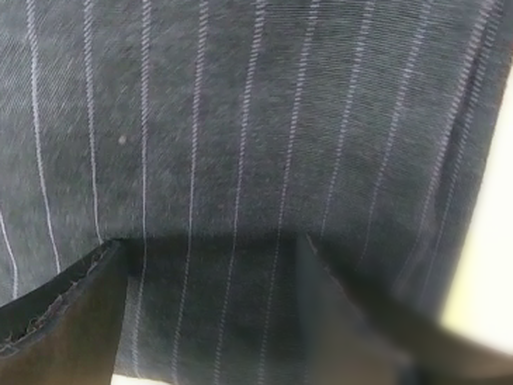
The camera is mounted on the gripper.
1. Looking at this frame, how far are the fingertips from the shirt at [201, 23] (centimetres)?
5.9 cm
